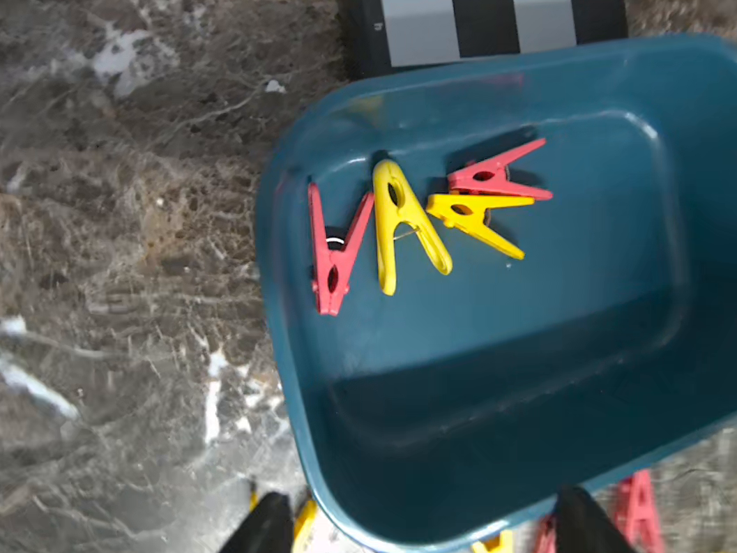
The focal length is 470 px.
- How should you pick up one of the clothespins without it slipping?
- Grip it gently across its sides near the spring and lift it straight up.
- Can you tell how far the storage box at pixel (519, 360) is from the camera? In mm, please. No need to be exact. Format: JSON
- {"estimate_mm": 248}
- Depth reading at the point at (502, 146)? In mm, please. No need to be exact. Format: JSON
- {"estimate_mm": 238}
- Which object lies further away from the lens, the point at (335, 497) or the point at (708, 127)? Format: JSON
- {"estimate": "point at (708, 127)"}
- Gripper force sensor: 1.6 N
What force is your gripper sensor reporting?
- My gripper force sensor is reporting 1.6 N.
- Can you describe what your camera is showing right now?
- A dark teal bin holding red and yellow clothespins sits on a brown marbled surface, with more clothespins partly visible near the gripper tips and a black and grey object behind it.
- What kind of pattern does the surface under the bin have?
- Brown marbling with white veins
